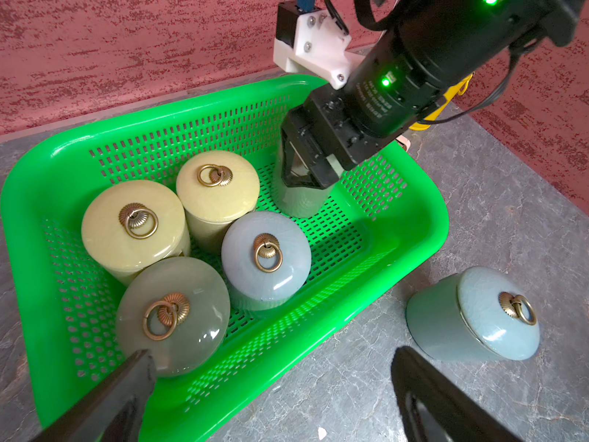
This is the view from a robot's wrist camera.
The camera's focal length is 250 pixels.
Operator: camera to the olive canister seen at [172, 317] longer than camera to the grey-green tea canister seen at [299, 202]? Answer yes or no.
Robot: no
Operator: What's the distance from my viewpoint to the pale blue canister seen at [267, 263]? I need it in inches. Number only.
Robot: 8
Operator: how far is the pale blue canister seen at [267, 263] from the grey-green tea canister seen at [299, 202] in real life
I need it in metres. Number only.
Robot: 0.13
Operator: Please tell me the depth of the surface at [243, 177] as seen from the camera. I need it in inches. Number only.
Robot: 10
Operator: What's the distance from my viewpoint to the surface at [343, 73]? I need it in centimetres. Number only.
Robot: 21
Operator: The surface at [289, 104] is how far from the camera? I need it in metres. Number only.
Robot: 0.35
